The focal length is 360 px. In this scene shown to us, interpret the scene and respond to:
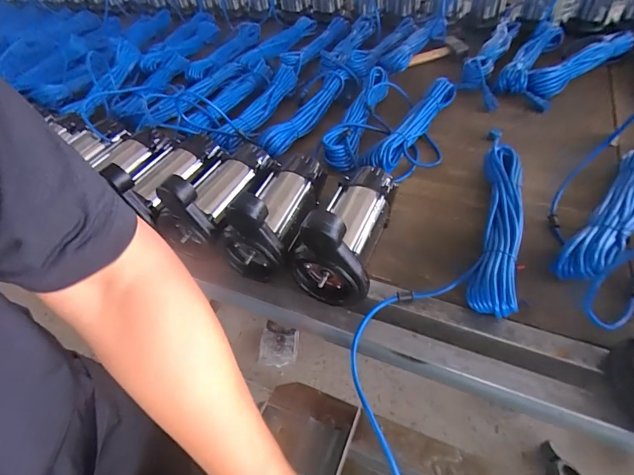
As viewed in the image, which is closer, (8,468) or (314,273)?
(8,468)

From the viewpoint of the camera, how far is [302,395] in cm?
48.2

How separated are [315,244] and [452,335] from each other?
23.9 cm

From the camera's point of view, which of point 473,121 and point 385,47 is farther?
point 385,47

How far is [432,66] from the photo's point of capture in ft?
3.47

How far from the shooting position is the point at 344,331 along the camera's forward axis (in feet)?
1.75

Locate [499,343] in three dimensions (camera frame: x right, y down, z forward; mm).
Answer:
(248, 143, 494)

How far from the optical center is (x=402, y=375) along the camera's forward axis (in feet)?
4.04

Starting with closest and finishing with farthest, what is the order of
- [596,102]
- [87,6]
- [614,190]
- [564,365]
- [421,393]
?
[564,365] → [614,190] → [596,102] → [421,393] → [87,6]

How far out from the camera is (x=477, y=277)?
0.52 metres

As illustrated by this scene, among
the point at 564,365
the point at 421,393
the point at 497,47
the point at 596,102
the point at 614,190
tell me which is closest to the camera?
the point at 564,365

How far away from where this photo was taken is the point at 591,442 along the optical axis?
990 mm

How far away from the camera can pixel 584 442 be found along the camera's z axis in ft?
3.27

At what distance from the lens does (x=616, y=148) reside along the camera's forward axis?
2.302 feet

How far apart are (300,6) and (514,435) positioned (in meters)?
1.54

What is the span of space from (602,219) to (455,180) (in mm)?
236

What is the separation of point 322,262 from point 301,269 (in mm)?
82

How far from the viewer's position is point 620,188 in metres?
0.58

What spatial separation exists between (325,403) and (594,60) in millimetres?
988

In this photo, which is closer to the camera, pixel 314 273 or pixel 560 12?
pixel 314 273

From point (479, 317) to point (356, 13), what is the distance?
3.918 ft

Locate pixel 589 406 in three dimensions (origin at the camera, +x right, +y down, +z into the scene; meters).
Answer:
(0.323, 0.200, 0.431)

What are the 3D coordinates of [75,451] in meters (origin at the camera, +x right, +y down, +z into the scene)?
(-0.273, 0.242, 0.411)
